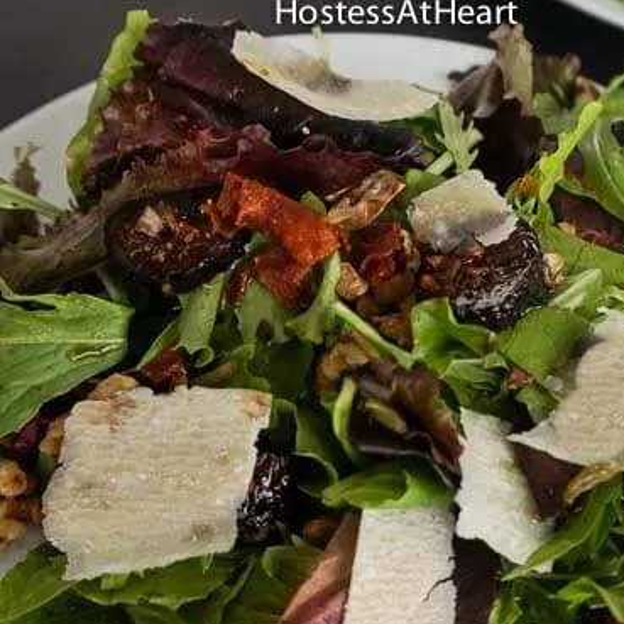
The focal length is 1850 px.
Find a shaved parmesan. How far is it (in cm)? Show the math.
Position in the image: (153, 477)
Endpoints: (51, 541), (269, 403)
Apparent size = sqrt((269 - 51)**2 + (541 - 403)**2) = 258 px
True size ~ 5.7 cm
Depth = focal length * true size / apparent size = 1850 * 5.7 / 258 = 40.9 cm
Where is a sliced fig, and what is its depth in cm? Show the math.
Position in the image: (501, 281)
Endpoints: (464, 320), (538, 240)
Apparent size = sqrt((538 - 464)**2 + (320 - 240)**2) = 109 px
True size ~ 2.5 cm
Depth = focal length * true size / apparent size = 1850 * 2.5 / 109 = 42.4 cm
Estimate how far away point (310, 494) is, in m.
0.427
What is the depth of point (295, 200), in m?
0.447
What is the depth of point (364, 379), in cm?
42.4
